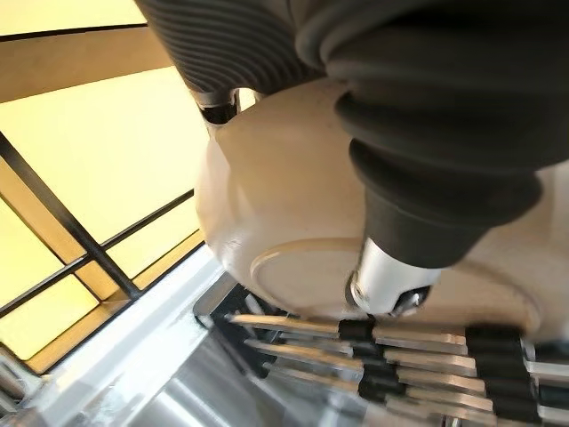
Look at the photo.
Give the depth of the point at (x=186, y=44) relative to the camera. Use metres. A rough figure will do.
Answer: About 0.08 m.
is the point at (x=293, y=92) further away than 0.2 m from cam
Yes or no?
Answer: no
What's the depth of the point at (x=288, y=194) in this frame (metres)? A rough figure will do.
Answer: It's about 0.11 m away.
